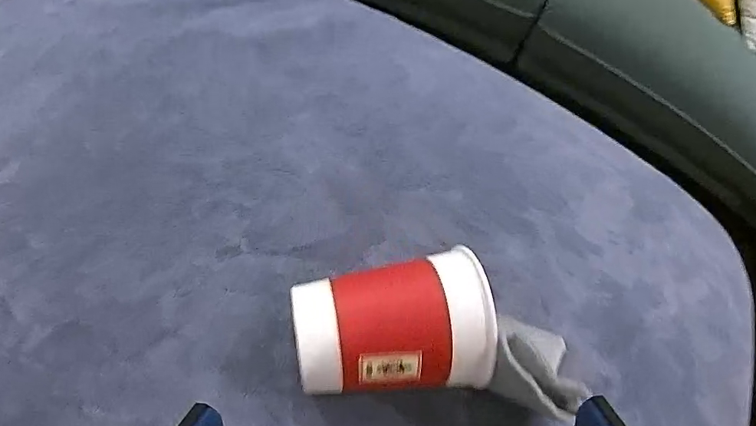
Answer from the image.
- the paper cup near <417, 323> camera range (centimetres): 21
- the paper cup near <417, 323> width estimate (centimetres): 6
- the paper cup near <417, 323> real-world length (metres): 0.09
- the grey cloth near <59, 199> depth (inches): 10
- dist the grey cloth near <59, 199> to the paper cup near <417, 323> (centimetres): 24
